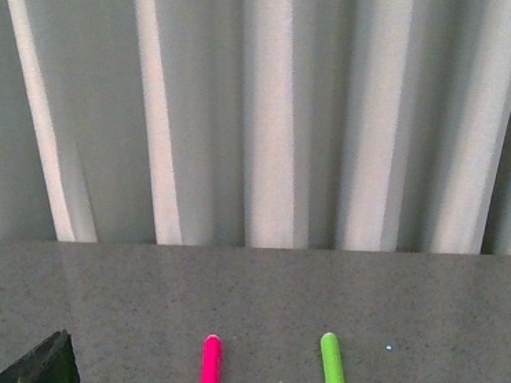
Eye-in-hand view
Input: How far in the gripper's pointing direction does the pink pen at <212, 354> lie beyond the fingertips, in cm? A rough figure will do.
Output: 28 cm
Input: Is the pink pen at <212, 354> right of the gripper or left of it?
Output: left
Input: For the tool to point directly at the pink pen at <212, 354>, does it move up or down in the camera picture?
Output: down
